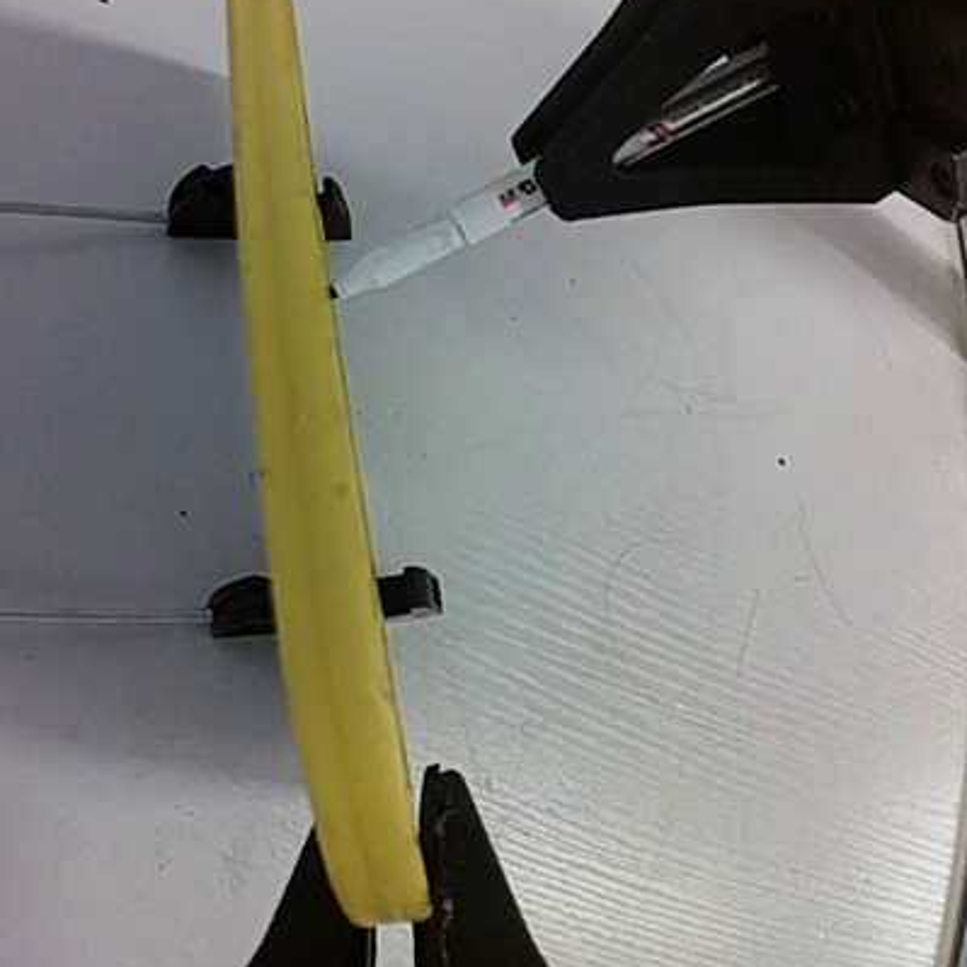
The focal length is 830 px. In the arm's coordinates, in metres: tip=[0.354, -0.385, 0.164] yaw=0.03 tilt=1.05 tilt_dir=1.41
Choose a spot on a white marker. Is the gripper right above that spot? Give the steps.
White marker: at (515, 195)
Spot straight below the gripper: (246, 826)
Offset right in the image ~ 0.024 m
Offset up in the image ~ 0.115 m
Image right, in the arm's axes = (cos(yaw), sin(yaw)) = (cos(0.03), sin(0.03)) = (1.000, 0.030)
Image up, in the arm's axes = (-sin(yaw), cos(yaw)) = (-0.030, 1.000)
Move = offset right * image right + offset up * image up = 0.024 * (1.000, 0.030) + 0.115 * (-0.030, 1.000) = (0.021, 0.116) m
Target = tip + move = (0.354, -0.385) + (0.021, 0.116) = (0.375, -0.269) m
Distance to move = sqrt(0.021**2 + 0.116**2) = 0.118 m
Lined up (within 0.02 m)? 0.118 >= 0.02, so no
